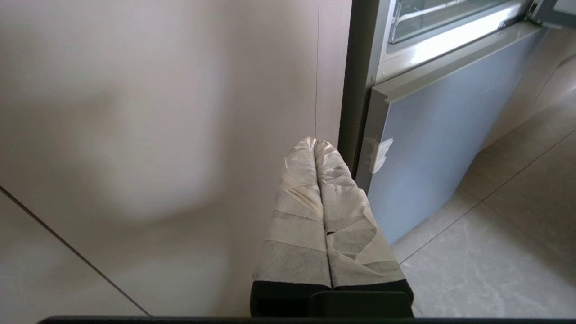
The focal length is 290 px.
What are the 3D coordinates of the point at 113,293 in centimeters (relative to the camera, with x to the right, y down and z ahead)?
(-31.9, 23.5, 53.8)

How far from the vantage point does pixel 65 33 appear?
28.2cm

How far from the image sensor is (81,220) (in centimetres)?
41.1

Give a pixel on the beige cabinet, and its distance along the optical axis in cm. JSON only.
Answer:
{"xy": [157, 135], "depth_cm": 40.1}

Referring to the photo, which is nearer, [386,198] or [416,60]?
[416,60]

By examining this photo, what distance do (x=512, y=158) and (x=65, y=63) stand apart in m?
1.781

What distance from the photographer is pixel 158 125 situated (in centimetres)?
39.3

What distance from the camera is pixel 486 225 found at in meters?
1.242

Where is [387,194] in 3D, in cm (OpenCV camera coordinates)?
(26.5, 8.0, 79.5)

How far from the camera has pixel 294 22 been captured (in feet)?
1.384

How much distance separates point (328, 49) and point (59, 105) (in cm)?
37.8

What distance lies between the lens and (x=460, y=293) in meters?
1.072

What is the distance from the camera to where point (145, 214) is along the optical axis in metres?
0.469

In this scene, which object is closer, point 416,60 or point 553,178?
point 416,60

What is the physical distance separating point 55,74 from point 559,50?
163.2 centimetres

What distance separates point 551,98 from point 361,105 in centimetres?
164.7

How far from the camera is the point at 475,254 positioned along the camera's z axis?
1162 millimetres
